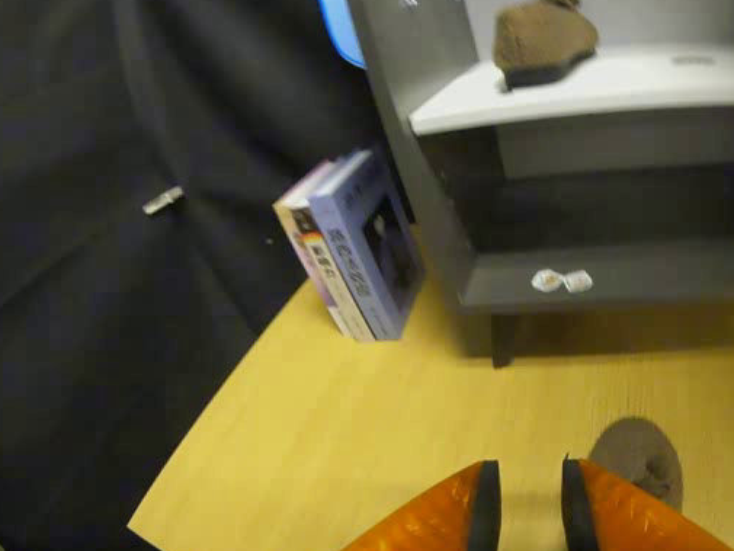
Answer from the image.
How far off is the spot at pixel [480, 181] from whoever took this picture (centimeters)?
57
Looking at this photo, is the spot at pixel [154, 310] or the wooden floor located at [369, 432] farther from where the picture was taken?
spot at pixel [154, 310]
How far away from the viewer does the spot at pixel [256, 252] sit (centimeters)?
97
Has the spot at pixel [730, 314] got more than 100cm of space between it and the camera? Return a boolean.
False
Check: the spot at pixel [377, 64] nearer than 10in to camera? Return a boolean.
False
